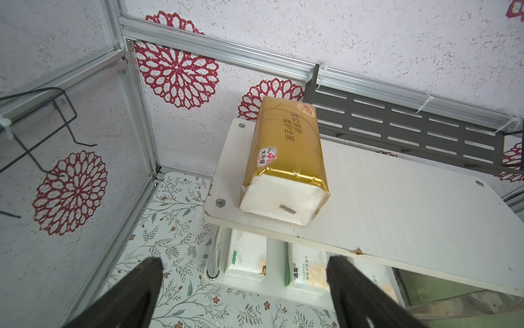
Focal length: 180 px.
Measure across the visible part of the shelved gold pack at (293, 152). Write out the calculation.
Real span ≈ 15.7 cm
Edges: (280, 219), (304, 103)
Span in pixels = √((304 − 280)² + (219 − 103)²) = 118 px
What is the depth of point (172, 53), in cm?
43.6
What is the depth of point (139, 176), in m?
0.630
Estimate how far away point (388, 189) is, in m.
0.297
